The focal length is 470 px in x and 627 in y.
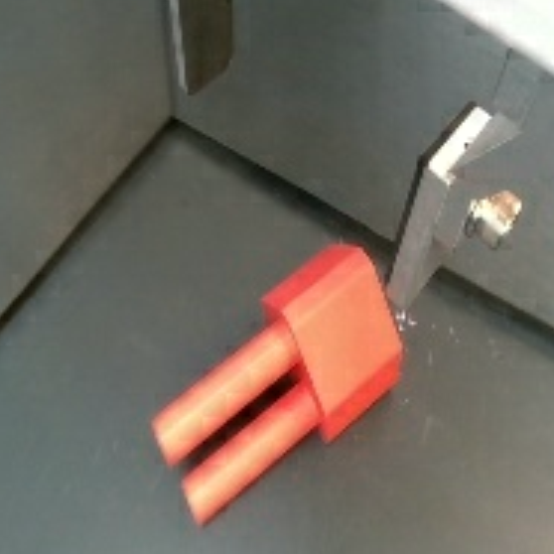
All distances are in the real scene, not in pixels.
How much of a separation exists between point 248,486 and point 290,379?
4.3 cm

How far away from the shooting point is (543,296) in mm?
228

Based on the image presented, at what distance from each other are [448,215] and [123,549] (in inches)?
6.53

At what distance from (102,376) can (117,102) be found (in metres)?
0.131

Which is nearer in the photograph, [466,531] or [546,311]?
[466,531]

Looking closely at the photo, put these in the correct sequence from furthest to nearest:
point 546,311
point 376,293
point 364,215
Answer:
point 364,215
point 546,311
point 376,293

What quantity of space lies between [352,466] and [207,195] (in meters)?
0.150

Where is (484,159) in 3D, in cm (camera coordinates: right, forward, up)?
(4.4, 10.0, 1.9)

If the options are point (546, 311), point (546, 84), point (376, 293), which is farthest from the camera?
point (546, 311)

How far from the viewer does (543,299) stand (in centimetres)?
22.8

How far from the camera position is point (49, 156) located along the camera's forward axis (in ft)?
0.852

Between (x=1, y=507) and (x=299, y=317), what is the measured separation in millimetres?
147

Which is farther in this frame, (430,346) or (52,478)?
(430,346)

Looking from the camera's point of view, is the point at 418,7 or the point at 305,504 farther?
the point at 418,7

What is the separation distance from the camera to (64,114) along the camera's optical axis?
0.265m

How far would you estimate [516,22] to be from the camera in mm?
65

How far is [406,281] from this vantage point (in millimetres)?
131

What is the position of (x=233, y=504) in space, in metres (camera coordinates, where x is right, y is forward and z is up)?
(-0.019, 0.203, -0.074)

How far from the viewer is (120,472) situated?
8.31 inches

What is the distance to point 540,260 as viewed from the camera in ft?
0.748

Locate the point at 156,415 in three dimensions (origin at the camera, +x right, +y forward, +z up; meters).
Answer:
(-0.058, 0.223, -0.050)

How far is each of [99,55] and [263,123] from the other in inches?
4.16

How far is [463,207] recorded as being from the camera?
11.0 centimetres
